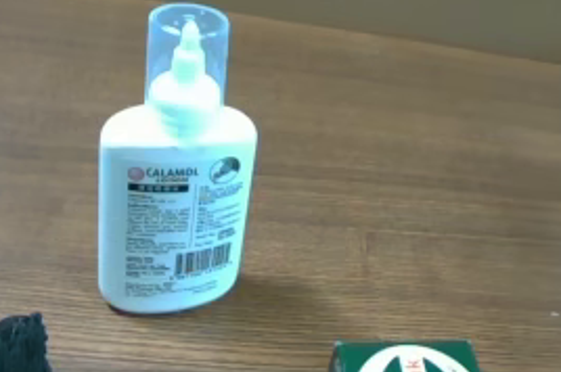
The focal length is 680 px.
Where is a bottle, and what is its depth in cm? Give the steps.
Pixel: (176, 141)
Endpoints: (99, 158), (254, 158)
Size in pixels = 254 − 99 = 155 px
True size ≈ 6.0 cm
Distance = focal length × true size / size in pixels = 680 × 6.0 / 155 = 26.3 cm
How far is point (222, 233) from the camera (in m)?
0.298
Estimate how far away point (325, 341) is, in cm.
31.7
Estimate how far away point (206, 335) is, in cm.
30.5
